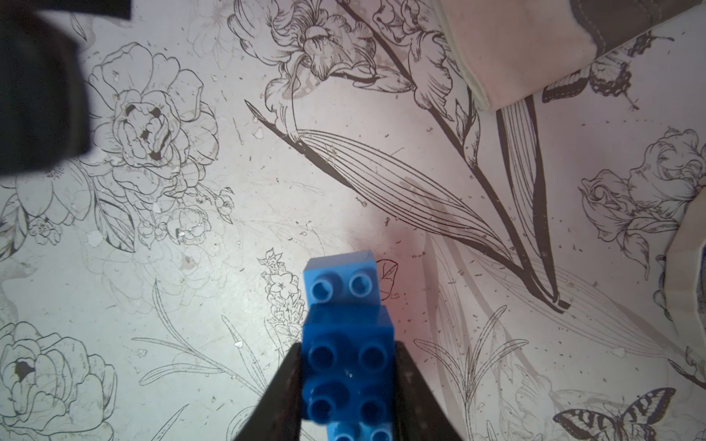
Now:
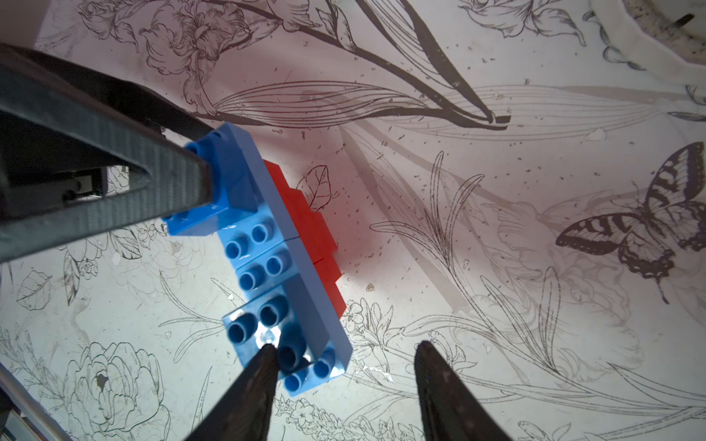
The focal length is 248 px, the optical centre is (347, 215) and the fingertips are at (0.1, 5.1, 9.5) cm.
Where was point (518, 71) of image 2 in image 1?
[593, 272]
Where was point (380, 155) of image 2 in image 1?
[452, 281]
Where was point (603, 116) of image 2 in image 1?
[629, 340]
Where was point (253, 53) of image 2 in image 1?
[369, 102]
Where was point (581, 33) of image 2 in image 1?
[649, 268]
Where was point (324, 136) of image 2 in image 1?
[407, 235]
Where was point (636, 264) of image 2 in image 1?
out of view
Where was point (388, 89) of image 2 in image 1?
[486, 224]
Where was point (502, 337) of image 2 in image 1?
out of view
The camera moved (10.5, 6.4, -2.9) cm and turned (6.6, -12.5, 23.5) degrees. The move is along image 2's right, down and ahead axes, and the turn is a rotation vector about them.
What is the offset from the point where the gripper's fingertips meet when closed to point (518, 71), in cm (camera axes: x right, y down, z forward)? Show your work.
Same point in image 1: (593, 272)
Lens distortion: small
Without the rotation = (593, 272) rotated by (-6.6, 12.5, -23.5) degrees = (747, 173)
Shift in x = 747 − 518 = 229 px
Pixels from centre = 747 − 347 = 400 px
Depth = (focal length × move right − pixels from centre × move ahead) ÷ shift = (248 × 10.5 − 400 × (-2.9)) ÷ 229 = (2604 − (-1160)) ÷ 229 = 3764 ÷ 229 = 16.4 cm
Right of the camera ≈ 11.4 cm
Down from the camera ≈ -8.9 cm
From the fingertips = (right, down, depth) − fingertips = (11.4, -8.9, 16.4) − (0.1, 5.1, 9.5) = (11.3, -14.0, 6.9) cm
Is that point where the fingertips would close? no
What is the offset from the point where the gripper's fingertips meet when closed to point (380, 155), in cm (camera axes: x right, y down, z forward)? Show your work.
Same point in image 1: (452, 281)
Lens distortion: small
Without the rotation = (452, 281) rotated by (-6.6, 12.5, -23.5) degrees = (555, 255)
Shift in x = 555 − 380 = 175 px
Pixels from centre = 555 − 347 = 208 px
Depth = (focal length × move right − pixels from centre × move ahead) ÷ shift = (248 × 10.5 − 208 × (-2.9)) ÷ 175 = (2604 − (-603.2)) ÷ 175 = 3207.2 ÷ 175 = 18.3 cm
Right of the camera ≈ 2.5 cm
Down from the camera ≈ -4.1 cm
From the fingertips = (right, down, depth) − fingertips = (2.5, -4.1, 18.3) − (0.1, 5.1, 9.5) = (2.4, -9.2, 8.8) cm
Is that point where the fingertips would close? no
